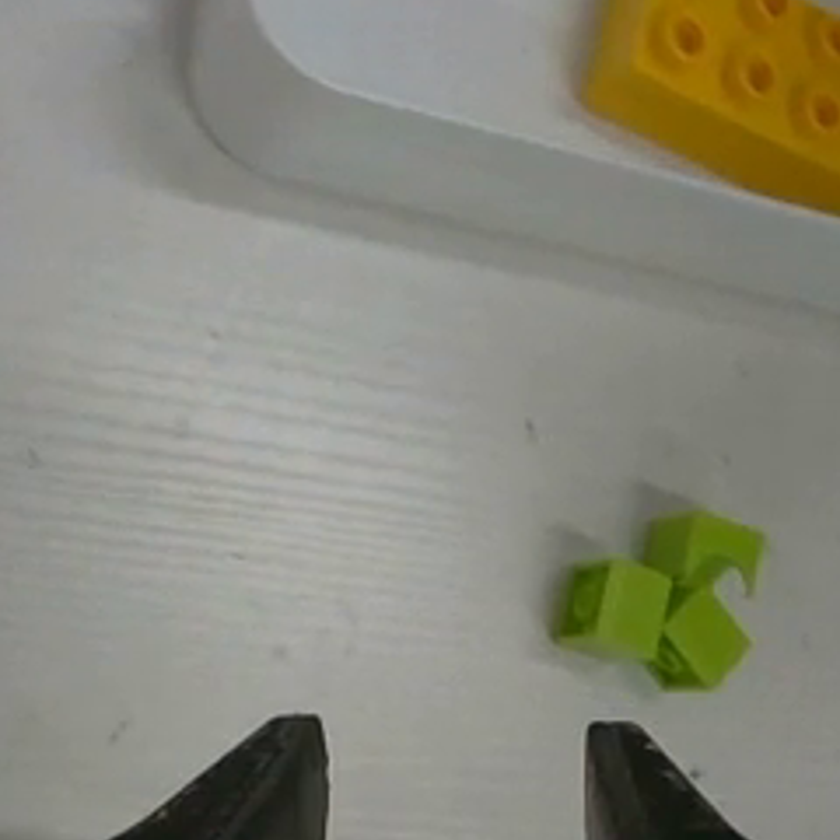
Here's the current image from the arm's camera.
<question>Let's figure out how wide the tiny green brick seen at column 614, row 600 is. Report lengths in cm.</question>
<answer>Probably around 1.9 cm.</answer>
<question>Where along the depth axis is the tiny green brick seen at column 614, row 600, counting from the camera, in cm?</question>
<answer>The depth is 24.3 cm.</answer>
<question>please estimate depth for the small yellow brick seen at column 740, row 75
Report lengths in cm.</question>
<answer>25.0 cm or so.</answer>
